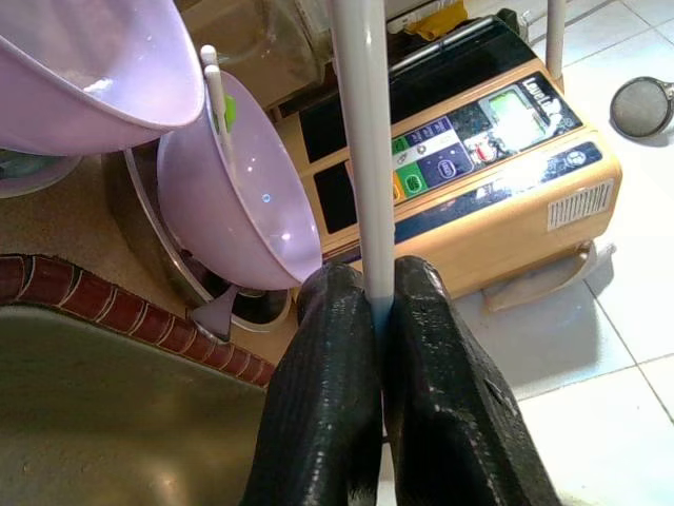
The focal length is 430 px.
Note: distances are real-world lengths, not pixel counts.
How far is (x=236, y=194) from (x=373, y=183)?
6.04 inches

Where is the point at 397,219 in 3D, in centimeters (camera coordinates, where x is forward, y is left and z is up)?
(34.4, -5.0, 2.3)

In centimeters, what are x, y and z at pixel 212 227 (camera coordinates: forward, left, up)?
(22.2, 6.5, 1.1)

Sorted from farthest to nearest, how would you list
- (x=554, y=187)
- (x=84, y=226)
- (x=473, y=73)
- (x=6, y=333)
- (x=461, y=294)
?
(x=461, y=294) > (x=473, y=73) > (x=554, y=187) > (x=84, y=226) > (x=6, y=333)

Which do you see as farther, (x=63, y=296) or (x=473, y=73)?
(x=473, y=73)

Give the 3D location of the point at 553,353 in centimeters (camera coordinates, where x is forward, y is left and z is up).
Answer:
(40.8, -21.0, -10.3)

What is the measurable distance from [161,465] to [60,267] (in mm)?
241

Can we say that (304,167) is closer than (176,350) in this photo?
No

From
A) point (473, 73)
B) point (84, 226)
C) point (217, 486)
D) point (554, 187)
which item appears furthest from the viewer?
point (473, 73)

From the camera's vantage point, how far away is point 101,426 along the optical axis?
28.6cm

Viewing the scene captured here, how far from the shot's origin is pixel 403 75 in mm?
425

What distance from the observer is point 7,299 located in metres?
0.15

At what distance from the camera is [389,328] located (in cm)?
8.0

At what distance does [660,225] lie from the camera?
430mm

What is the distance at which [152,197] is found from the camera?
0.747 ft

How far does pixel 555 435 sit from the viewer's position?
1.234ft

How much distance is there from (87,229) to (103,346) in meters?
0.06

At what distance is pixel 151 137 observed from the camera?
0.441 feet

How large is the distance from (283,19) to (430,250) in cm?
21.8

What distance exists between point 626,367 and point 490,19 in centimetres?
35.8

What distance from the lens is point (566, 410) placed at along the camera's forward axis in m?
0.38

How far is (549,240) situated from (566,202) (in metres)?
0.05

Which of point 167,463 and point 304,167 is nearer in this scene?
point 167,463
